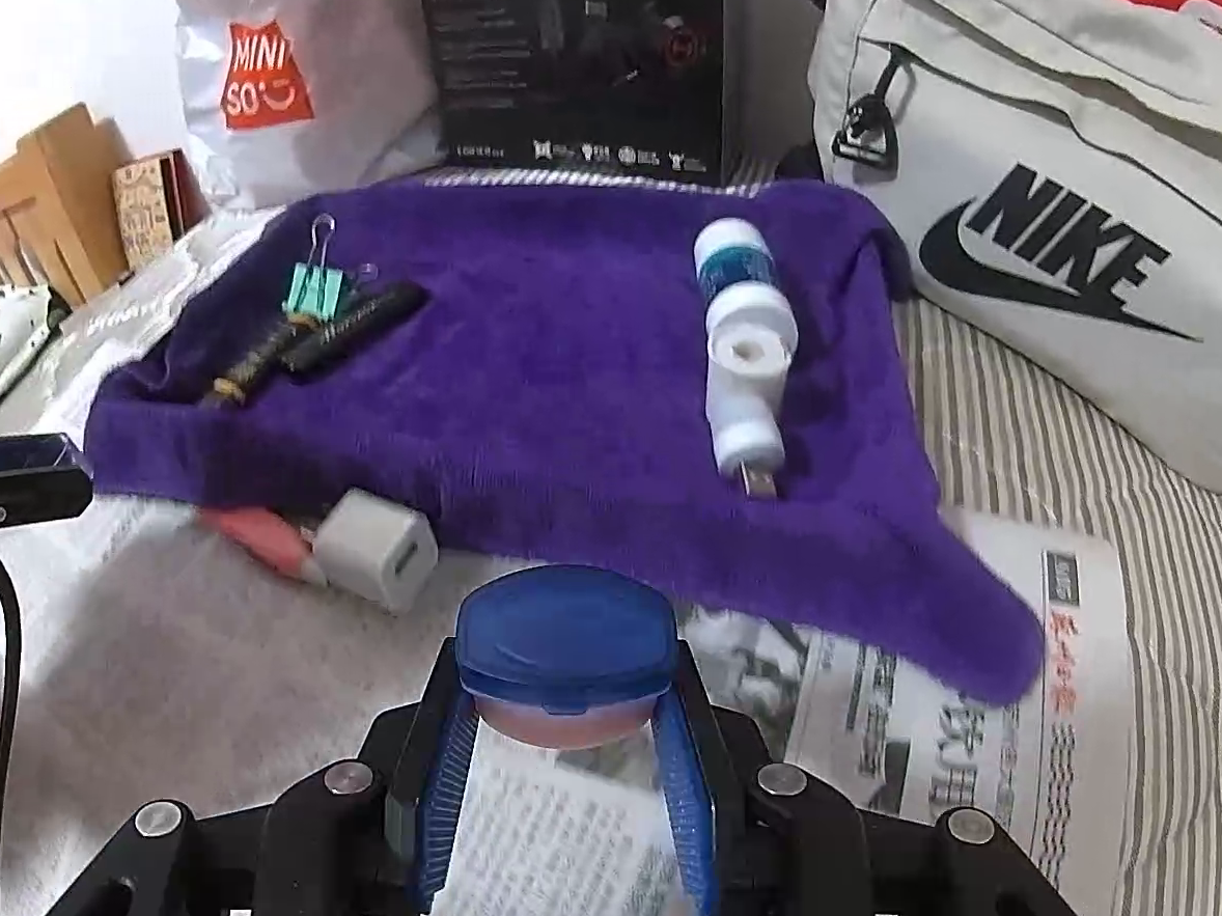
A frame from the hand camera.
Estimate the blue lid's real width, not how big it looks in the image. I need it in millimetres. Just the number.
35
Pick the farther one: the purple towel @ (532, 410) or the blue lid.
purple towel
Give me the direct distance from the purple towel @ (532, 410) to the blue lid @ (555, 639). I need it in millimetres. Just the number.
162
